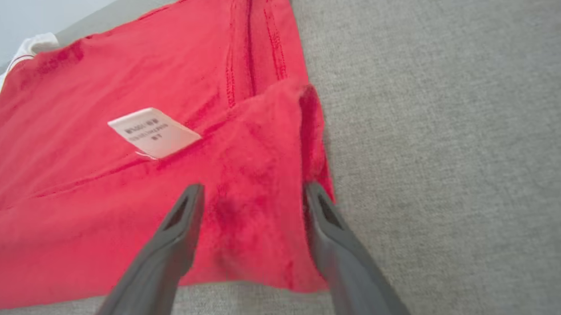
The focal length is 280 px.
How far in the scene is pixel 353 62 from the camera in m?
0.151

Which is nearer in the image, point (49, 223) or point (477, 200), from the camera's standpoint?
point (477, 200)

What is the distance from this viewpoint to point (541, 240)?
8.9cm

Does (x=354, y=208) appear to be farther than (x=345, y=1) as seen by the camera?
No

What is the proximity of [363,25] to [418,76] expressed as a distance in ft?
0.161

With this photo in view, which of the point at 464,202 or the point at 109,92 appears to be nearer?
the point at 464,202

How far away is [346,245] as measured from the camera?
3.08 inches

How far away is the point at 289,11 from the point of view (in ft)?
0.605

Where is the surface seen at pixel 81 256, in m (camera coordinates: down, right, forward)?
(0.054, -0.109, 0.140)

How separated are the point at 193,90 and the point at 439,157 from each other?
0.457 feet

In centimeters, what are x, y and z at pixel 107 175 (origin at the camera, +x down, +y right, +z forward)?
(1.0, -10.2, 15.7)

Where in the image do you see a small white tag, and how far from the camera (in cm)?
[153,131], 12.7 cm

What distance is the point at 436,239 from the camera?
9.9 centimetres

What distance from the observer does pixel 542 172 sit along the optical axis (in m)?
0.098

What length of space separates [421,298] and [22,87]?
0.370 meters

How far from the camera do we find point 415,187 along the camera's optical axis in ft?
0.361

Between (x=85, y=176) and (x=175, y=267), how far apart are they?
0.419 feet

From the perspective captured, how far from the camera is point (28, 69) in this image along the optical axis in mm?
260
